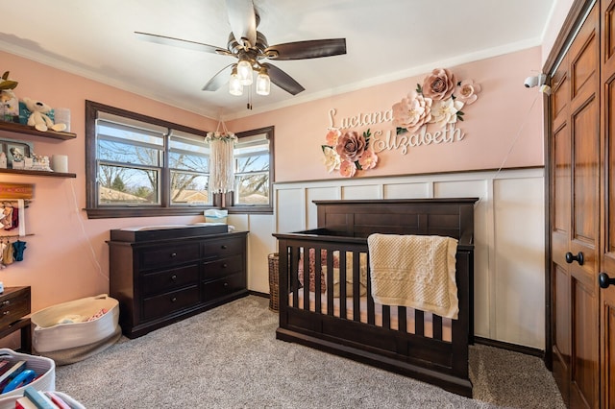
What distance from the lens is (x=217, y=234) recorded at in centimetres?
316

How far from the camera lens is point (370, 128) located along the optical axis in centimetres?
280

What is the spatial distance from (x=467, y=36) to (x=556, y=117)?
0.87 meters

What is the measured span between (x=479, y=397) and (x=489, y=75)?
2302 mm

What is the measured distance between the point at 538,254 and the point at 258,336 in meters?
2.28

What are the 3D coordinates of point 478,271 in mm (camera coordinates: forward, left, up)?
(2293, -1397, -547)

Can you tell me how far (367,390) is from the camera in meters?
1.68

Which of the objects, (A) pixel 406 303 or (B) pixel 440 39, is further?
(B) pixel 440 39

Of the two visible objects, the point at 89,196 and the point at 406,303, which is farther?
the point at 89,196

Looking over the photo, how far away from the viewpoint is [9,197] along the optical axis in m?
2.09

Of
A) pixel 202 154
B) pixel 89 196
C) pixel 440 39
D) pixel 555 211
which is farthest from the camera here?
pixel 202 154

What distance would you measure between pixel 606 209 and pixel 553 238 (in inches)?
37.5

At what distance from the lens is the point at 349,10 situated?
5.88ft

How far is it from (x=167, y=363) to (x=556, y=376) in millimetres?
2554

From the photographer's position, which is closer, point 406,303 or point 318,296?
point 406,303

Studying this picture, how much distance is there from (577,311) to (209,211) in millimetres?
3420

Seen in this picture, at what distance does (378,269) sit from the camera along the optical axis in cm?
186

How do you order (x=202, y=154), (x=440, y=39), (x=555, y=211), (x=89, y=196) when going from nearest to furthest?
(x=555, y=211) → (x=440, y=39) → (x=89, y=196) → (x=202, y=154)

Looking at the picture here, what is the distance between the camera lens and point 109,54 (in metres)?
2.28

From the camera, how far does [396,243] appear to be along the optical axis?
182 cm

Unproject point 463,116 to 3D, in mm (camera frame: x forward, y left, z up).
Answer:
(2363, -1319, 742)

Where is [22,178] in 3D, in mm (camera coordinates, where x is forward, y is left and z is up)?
(2186, 2225, 206)

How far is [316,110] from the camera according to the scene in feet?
10.3
